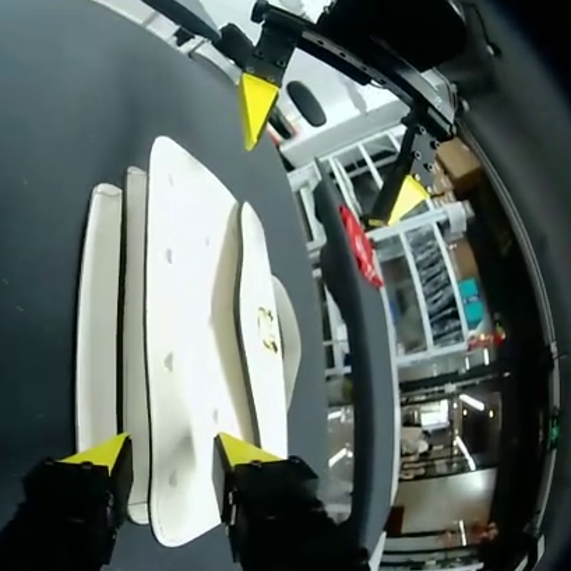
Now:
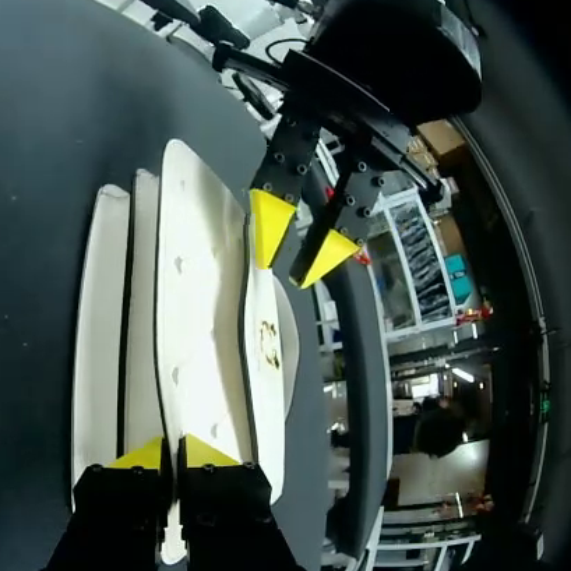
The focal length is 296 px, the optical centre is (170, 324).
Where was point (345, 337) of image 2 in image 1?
[354, 357]
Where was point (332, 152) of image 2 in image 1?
[350, 175]
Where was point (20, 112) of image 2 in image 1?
[37, 109]
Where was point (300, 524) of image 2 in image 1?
hidden
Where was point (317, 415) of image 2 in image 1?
[319, 428]
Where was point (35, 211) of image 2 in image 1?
[43, 196]
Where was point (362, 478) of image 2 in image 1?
[364, 501]
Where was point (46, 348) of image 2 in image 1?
[40, 318]
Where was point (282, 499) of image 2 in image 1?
hidden
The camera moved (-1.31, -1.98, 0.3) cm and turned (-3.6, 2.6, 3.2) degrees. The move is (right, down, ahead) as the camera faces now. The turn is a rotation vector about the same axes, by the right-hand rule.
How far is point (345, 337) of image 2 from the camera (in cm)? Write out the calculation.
In image 1: (354, 357)
Lens distortion: too large to triangulate
Depth by eye ≈ 82.3 cm
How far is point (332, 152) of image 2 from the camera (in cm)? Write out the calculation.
In image 1: (350, 175)
Lens distortion: too large to triangulate
Depth by eye ≈ 284.9 cm
